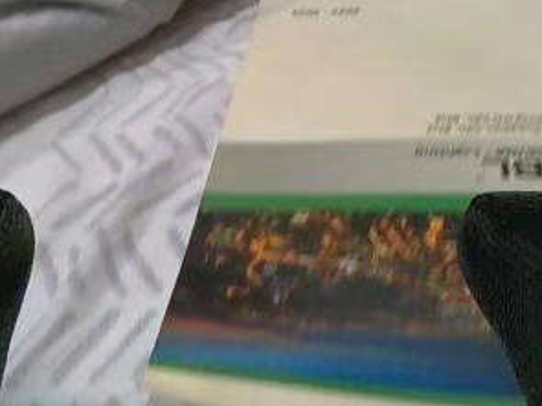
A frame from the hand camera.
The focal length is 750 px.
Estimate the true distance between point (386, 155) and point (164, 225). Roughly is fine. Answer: 4in
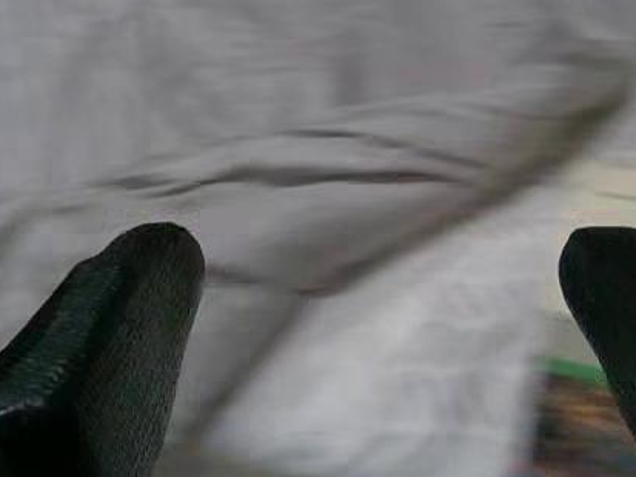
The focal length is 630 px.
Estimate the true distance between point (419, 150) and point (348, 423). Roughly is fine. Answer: 7in
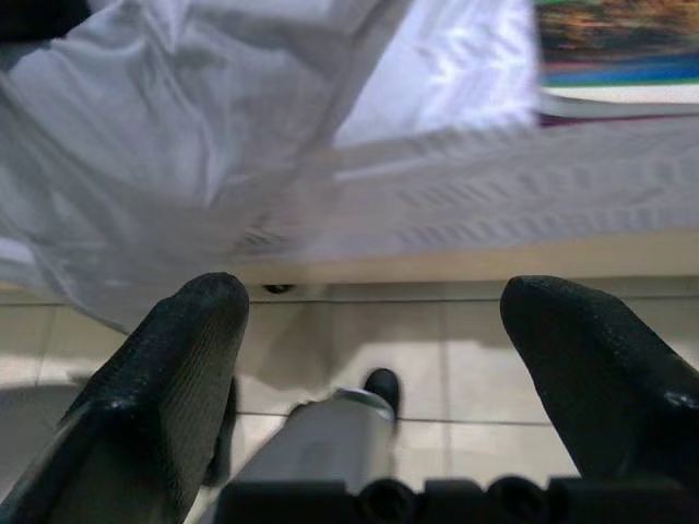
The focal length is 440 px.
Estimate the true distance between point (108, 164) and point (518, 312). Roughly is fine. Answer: 12in
